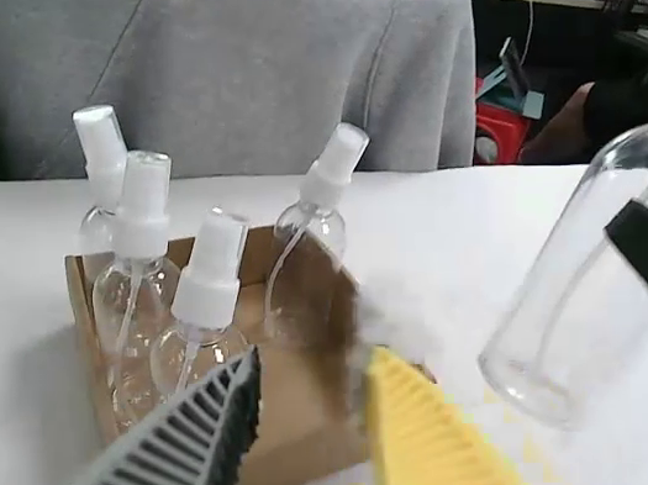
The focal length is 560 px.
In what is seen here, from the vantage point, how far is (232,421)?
3.99 inches

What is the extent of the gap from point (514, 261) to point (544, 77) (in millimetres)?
1788

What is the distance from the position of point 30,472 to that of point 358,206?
13.36 inches

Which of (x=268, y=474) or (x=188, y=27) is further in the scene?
(x=188, y=27)

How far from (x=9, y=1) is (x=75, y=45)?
5.1cm

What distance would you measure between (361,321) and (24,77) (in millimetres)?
324

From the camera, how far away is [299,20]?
0.443m

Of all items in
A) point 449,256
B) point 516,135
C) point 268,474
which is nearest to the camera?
point 268,474

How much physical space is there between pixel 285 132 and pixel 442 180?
0.612ft

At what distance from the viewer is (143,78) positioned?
1.441 feet

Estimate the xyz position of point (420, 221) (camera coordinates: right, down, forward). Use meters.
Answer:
(0.088, -0.019, 0.512)

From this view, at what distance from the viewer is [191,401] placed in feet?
0.329

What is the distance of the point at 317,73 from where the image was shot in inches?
18.48

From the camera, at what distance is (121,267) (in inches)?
9.50

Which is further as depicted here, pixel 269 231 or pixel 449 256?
pixel 449 256

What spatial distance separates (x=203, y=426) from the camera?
0.095 m

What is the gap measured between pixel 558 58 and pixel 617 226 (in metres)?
2.155

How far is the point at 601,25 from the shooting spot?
6.609 feet

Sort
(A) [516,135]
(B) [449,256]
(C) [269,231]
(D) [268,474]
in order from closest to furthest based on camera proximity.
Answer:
(D) [268,474] → (C) [269,231] → (B) [449,256] → (A) [516,135]

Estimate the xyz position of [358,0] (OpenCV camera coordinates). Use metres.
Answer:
(0.028, -0.197, 0.458)

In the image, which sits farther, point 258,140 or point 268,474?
point 258,140

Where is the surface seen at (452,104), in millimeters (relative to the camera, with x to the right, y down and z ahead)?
(128, -138, 563)

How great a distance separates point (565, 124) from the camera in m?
1.961
